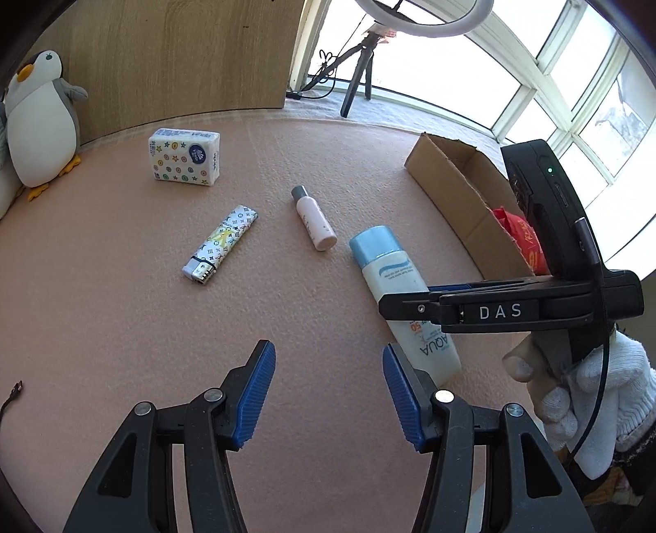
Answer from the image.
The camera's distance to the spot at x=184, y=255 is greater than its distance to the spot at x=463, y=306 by 0.07 m.
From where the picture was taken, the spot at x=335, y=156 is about 0.31 m away.
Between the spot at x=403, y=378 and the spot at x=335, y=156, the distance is 0.30 m.
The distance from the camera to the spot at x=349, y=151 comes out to 0.32 m.
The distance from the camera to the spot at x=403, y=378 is 0.09 m.
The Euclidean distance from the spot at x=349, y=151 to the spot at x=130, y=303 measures 0.32 m.
